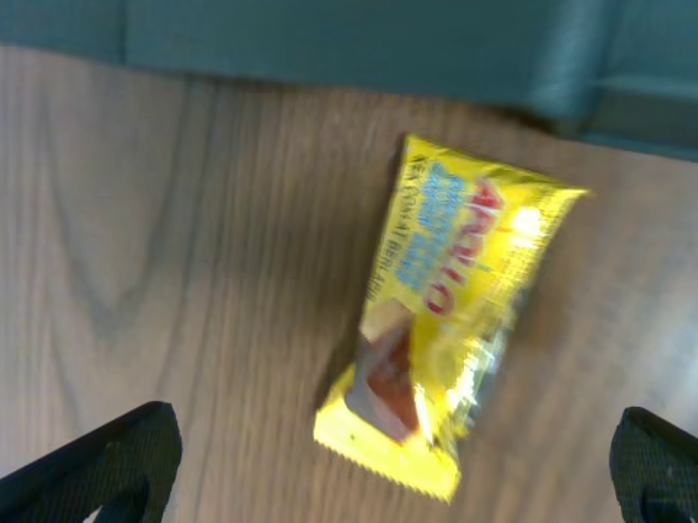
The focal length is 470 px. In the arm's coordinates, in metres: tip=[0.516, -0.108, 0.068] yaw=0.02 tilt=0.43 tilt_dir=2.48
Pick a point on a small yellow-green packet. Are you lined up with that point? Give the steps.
Small yellow-green packet: pixel (477, 212)
Where the gripper would land: (440, 350)
Offset right in the picture ~ 0.008 m
Offset up in the picture ~ 0.040 m
Picture right, in the arm's axes = (cos(yaw), sin(yaw)) = (cos(0.02), sin(0.02)) = (1.000, 0.020)
Picture up, in the arm's axes = (-sin(yaw), cos(yaw)) = (-0.020, 1.000)
Move = offset right * picture right + offset up * picture up = 0.008 * (1.000, 0.020) + 0.040 * (-0.020, 1.000) = (0.007, 0.040) m
Goal = tip + move = (0.516, -0.108) + (0.007, 0.040) = (0.523, -0.068) m
Distance to move = sqrt(0.007**2 + 0.040**2) = 0.041 m
Lined up (within 0.02 m)? 0.041 >= 0.02, so no
